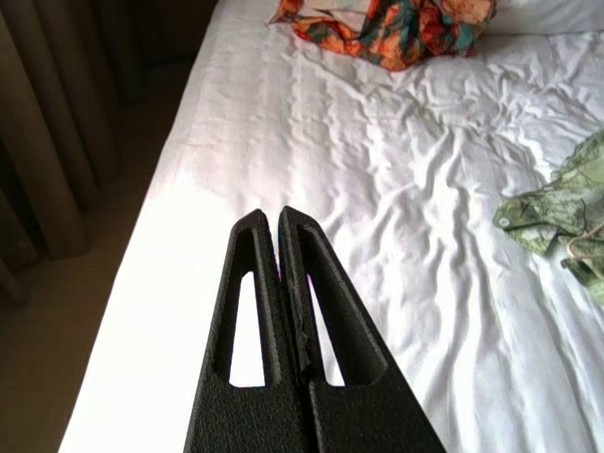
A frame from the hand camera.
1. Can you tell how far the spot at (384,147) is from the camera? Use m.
0.878 m.
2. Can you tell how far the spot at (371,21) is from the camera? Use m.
1.067 m.
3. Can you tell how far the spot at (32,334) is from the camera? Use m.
1.156 m.
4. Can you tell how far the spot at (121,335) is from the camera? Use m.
0.611 m.
